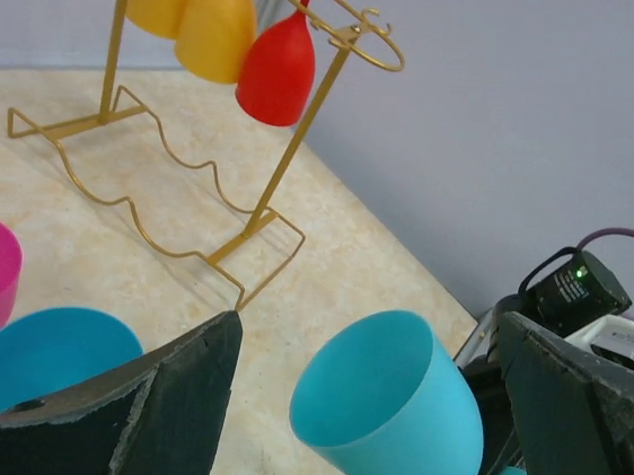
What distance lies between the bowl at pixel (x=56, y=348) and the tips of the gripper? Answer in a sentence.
Distance from the claw tips to the bowl at pixel (x=56, y=348) is estimated at 25.5 centimetres.
